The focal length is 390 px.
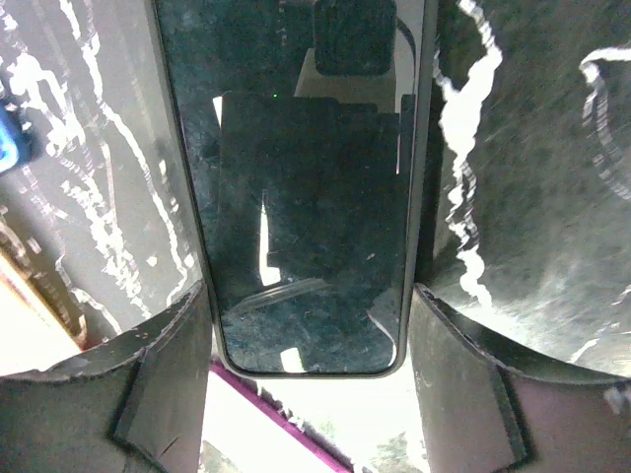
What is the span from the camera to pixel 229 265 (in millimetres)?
132

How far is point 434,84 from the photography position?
0.374 ft

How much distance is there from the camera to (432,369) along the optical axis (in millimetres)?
110

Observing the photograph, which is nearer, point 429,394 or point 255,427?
point 429,394

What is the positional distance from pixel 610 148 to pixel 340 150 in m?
0.074

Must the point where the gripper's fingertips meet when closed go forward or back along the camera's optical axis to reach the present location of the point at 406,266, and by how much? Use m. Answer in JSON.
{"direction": "back", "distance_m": 0.019}

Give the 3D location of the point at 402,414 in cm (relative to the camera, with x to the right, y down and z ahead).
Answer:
(4.1, 8.5, 18.8)

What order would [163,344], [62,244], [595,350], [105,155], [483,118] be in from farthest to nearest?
[62,244]
[105,155]
[595,350]
[483,118]
[163,344]

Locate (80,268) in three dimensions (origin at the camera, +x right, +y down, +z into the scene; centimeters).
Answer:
(-14.9, 1.7, 23.8)

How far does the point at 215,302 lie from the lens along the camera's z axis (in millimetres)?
128

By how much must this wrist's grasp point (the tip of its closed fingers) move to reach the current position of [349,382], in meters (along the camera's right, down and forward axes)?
(0.017, 0.051, 0.043)

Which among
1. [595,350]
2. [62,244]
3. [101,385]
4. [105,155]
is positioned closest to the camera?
[101,385]

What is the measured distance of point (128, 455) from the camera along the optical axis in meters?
0.072

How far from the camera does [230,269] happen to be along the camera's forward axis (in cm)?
13.2

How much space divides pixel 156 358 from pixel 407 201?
8.1 cm

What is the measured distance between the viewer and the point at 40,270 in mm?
259

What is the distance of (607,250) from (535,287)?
2.4 cm

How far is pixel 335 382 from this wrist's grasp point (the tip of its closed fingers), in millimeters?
71

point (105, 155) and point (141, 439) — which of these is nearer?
point (141, 439)

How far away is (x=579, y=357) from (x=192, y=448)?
13.4 centimetres

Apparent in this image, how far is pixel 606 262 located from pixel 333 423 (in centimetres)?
15.6

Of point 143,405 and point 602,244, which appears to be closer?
point 143,405

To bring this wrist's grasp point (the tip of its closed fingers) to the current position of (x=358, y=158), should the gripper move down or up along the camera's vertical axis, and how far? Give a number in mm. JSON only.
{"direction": "up", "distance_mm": 43}

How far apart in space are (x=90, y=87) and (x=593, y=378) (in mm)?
198

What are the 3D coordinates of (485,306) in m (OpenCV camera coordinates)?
(0.062, 0.025, 0.143)

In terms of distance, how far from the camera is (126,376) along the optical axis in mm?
71

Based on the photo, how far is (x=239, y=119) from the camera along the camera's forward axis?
0.358ft
